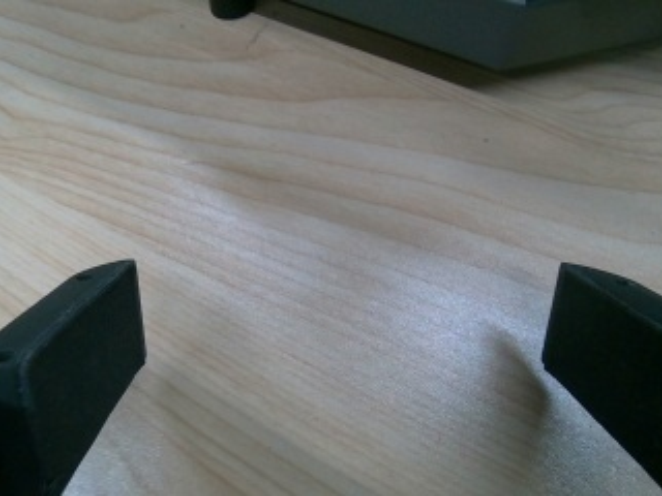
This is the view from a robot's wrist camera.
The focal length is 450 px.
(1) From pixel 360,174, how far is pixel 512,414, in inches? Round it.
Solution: 3 in
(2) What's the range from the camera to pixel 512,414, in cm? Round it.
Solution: 10 cm
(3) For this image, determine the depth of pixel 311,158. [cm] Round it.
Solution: 14 cm
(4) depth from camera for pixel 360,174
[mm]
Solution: 136 mm
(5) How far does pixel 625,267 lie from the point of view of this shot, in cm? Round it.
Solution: 12 cm
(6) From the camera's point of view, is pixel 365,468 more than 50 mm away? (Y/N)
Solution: Y
